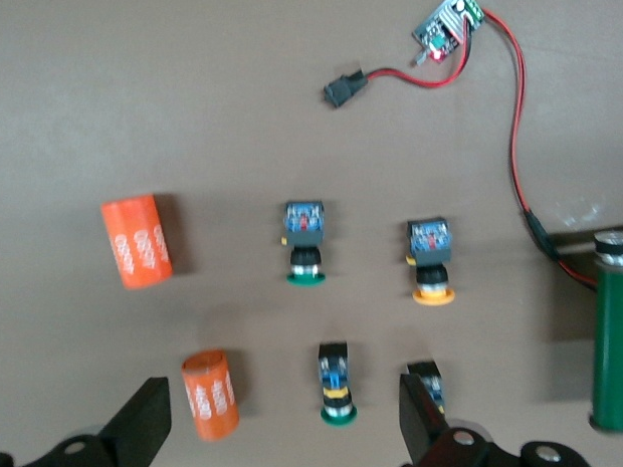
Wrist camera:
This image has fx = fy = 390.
Is the orange cylinder at pixel column 210, row 395 further back in the scene than the spot at pixel column 458, row 430?
Options: Yes | No
Yes
Checking: how far is the small circuit board at pixel column 448, row 26 from the green button at pixel column 336, row 385?
Options: 340 millimetres | 93 millimetres | 653 millimetres | 177 millimetres
340 millimetres
Distance of the spot at pixel column 3, row 403 relative to the orange cylinder at pixel column 210, row 395?
Options: 265 millimetres | 1137 millimetres | 549 millimetres | 2355 millimetres
265 millimetres
In terms of distance to the camera, which is greater: the green button at pixel column 336, row 385 or the spot at pixel column 3, row 403?
Options: the green button at pixel column 336, row 385 | the spot at pixel column 3, row 403
the spot at pixel column 3, row 403
the depth at the spot at pixel column 291, row 165?
Options: 793 millimetres | 369 millimetres
369 millimetres
I'd like the distance from the camera to the small circuit board at pixel column 448, row 26.
Options: 163 millimetres | 82 millimetres | 648 millimetres | 326 millimetres
326 millimetres
